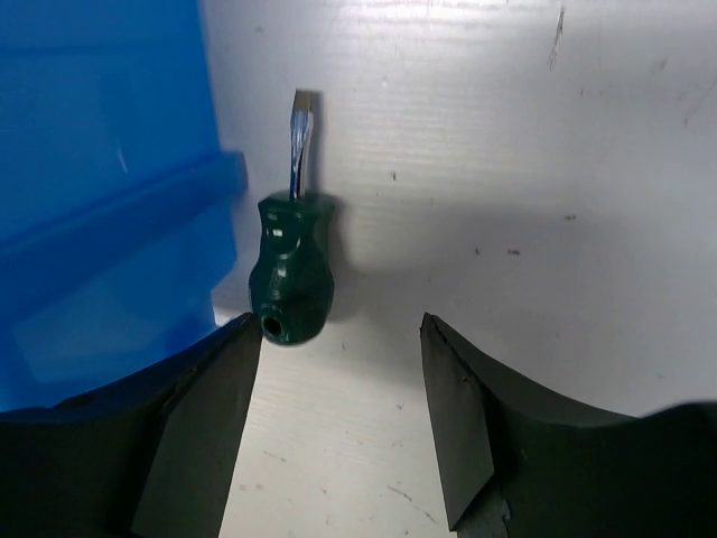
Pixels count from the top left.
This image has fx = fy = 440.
| the green-handled screwdriver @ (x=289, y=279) side relative to gripper (left/right) | left |
| the blue bin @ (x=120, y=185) side relative to gripper (left/right) | left |
| gripper advance to level with the blue bin | 1.9 cm |
| TCP approach offset of the green-handled screwdriver | 2.0 cm |
